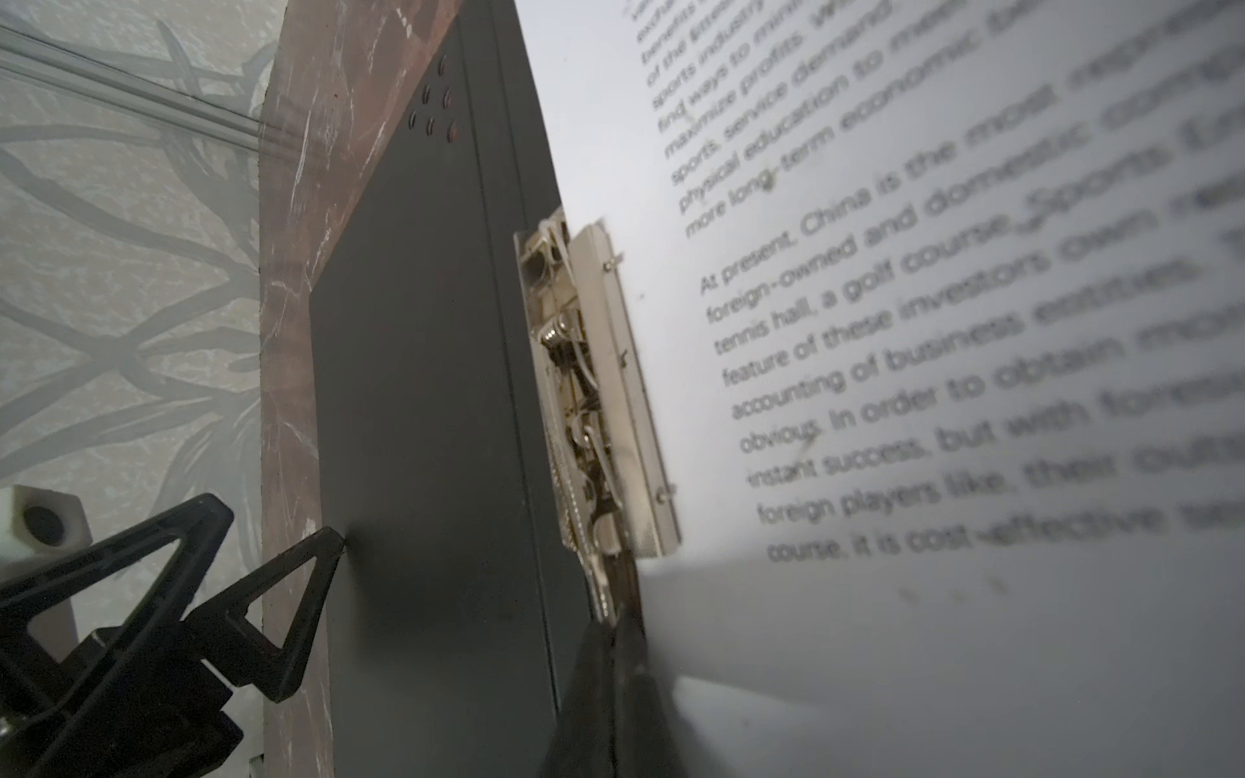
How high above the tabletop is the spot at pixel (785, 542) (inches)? roughly 0.0 inches
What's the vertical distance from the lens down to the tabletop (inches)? roughly 2.9 inches
